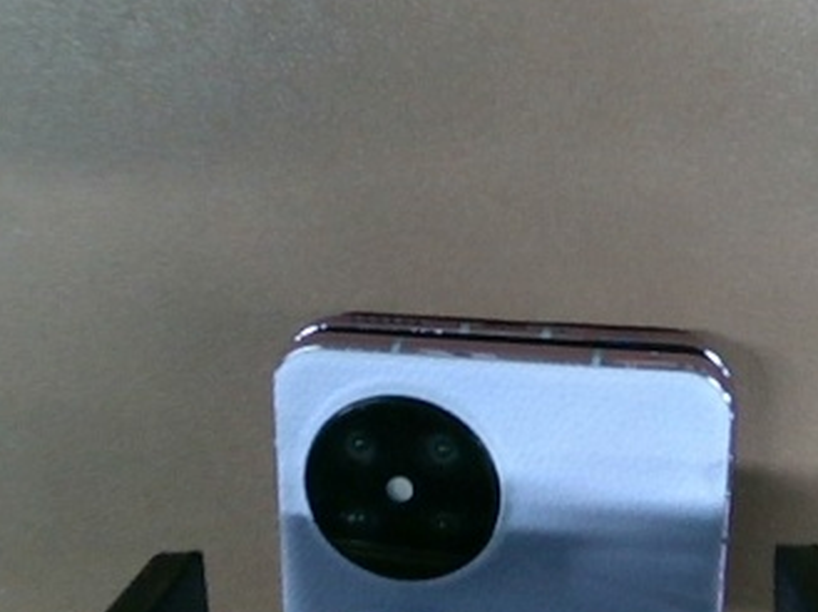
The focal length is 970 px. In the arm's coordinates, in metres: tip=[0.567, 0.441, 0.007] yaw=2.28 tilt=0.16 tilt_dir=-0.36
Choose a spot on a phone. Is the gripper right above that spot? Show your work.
Phone: pixel (503, 578)
Going straight down, the gripper lands at: (492, 565)
Error right in the picture ≈ 0.005 m
Error up in the picture ≈ 0.005 m
Picture right, in the arm's axes = (cos(yaw), sin(yaw)) = (cos(2.28), sin(2.28)) = (-0.651, 0.759)
Picture up, in the arm's axes = (-sin(yaw), cos(yaw)) = (-0.759, -0.651)
Move = error right × picture right + error up × picture up = 0.005 × (-0.651, 0.759) + 0.005 × (-0.759, -0.651) = (-0.007, 0.001) m
Target = tip + move = (0.567, 0.441) + (-0.007, 0.001) = (0.560, 0.442) m
Length of the move = √((-0.007)² + 0.001²) = 0.007 m
Lined up (within 0.02 m)? 0.007 < 0.02, so yes
